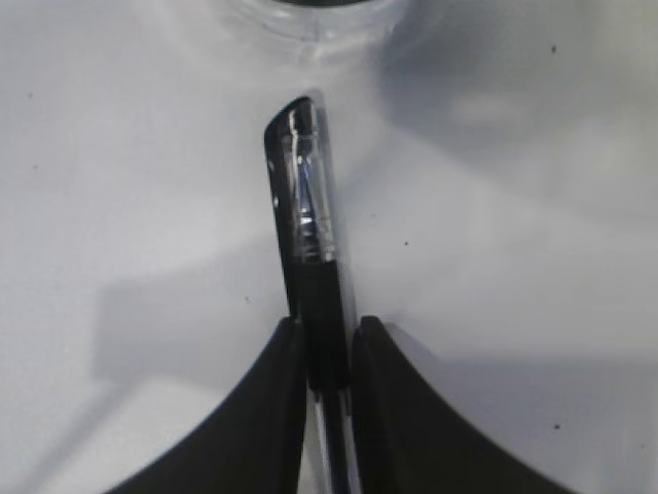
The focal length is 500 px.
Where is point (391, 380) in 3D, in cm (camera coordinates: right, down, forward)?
(1.0, 2.7, 8.8)

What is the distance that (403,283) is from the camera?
0.417ft

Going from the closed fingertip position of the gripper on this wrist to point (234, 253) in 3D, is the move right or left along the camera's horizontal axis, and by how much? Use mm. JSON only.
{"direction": "left", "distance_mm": 22}

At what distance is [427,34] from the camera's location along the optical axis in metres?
0.128

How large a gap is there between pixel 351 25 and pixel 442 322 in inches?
2.98

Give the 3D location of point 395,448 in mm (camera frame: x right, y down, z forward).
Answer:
(9, 30, 69)

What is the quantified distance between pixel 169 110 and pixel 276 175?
3.0cm

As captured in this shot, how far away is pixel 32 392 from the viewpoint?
12.1 centimetres

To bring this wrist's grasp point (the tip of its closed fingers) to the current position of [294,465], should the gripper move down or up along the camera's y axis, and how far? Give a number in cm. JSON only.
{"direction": "down", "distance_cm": 1.9}

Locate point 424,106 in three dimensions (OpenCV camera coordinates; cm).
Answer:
(2.4, -3.1, 12.8)

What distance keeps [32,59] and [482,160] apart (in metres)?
0.112

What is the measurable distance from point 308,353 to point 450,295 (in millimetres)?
39

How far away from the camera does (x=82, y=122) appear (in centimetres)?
12.2

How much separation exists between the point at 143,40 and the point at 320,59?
0.043 metres

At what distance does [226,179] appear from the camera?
12.4cm

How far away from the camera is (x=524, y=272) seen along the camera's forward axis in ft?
0.425

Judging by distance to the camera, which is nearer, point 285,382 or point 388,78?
point 285,382

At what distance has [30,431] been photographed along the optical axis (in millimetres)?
121

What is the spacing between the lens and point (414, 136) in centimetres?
12.7

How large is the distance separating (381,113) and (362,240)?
32mm

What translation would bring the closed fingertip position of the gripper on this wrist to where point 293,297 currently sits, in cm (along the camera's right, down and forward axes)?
(-0.8, -0.8, 0.3)

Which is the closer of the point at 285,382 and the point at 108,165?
the point at 285,382

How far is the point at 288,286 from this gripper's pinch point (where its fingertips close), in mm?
15

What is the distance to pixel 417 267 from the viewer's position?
12.7 cm
